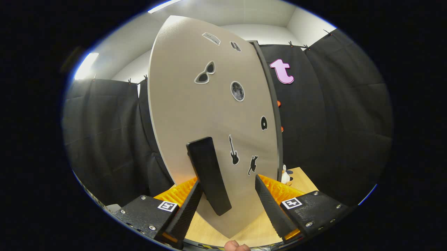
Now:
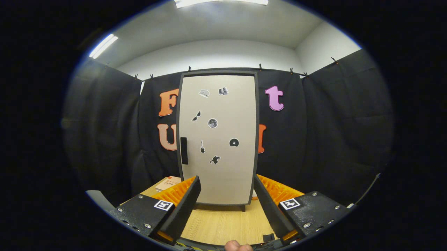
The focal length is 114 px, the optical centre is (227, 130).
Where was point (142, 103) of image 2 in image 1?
[142, 105]
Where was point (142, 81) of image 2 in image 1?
[137, 83]
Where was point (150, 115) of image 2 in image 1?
hidden
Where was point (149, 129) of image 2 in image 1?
hidden
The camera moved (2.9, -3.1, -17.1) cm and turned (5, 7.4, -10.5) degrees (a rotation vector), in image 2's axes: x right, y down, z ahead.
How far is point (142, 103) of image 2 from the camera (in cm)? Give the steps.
Match in image 1: (142, 105)
Lens distortion: too large to triangulate
Depth by eye ≈ 99.2 cm
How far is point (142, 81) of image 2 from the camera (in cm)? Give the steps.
Match in image 1: (137, 83)
Lens distortion: too large to triangulate
Depth by eye ≈ 102.4 cm
